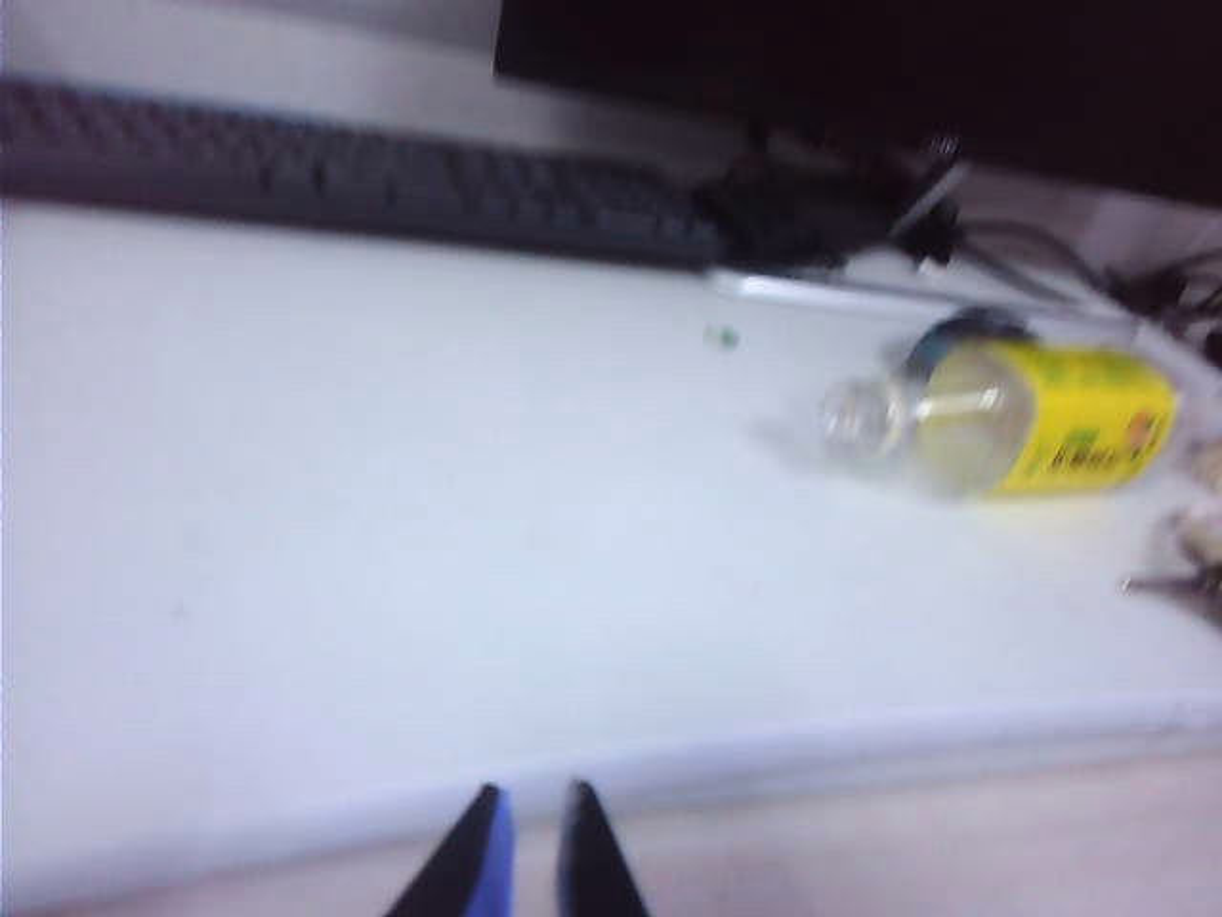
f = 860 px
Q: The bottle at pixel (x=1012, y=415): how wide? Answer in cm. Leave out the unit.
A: 6.3
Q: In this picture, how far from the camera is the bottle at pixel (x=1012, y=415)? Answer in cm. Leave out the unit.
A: 33.6
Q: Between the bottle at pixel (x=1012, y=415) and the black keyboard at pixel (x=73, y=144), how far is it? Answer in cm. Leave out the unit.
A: 42.1
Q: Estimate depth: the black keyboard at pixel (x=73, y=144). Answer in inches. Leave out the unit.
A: 15.4
